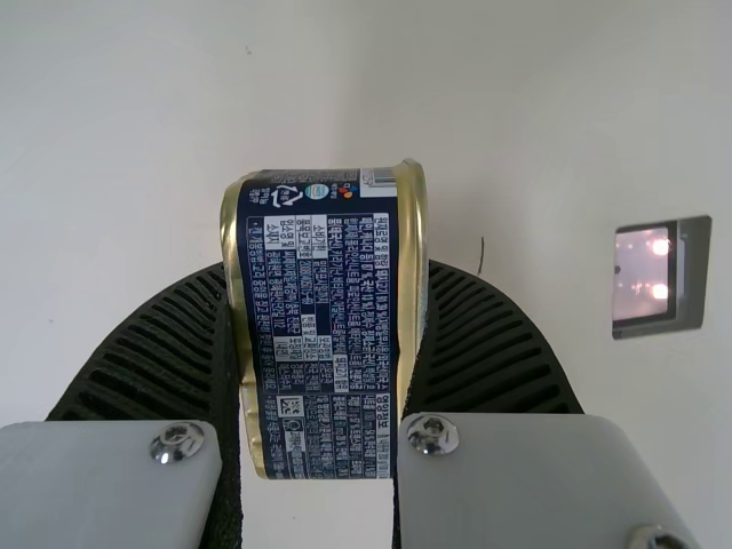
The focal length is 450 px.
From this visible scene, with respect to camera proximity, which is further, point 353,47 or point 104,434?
point 353,47

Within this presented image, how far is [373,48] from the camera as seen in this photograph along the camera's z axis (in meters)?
0.190

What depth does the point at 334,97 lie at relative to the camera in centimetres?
19.4

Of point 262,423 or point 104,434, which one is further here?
point 262,423

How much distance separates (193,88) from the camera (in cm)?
18.7

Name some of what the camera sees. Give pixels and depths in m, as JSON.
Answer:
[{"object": "can", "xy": [325, 333], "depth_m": 0.104}]

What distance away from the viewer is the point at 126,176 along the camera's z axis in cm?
19.3

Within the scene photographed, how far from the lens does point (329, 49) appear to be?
0.620 feet

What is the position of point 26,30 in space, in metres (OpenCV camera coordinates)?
(-0.135, -0.097, 0.176)

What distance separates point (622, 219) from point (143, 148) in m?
0.225

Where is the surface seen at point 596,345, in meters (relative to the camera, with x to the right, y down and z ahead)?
(0.121, 0.038, 0.235)

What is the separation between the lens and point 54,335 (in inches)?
8.15

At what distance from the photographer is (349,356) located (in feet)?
0.348

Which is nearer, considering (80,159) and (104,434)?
(104,434)

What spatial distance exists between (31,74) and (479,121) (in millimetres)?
189

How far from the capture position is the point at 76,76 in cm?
18.2

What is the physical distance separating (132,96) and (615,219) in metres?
0.228

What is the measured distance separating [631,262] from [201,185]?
0.694 ft
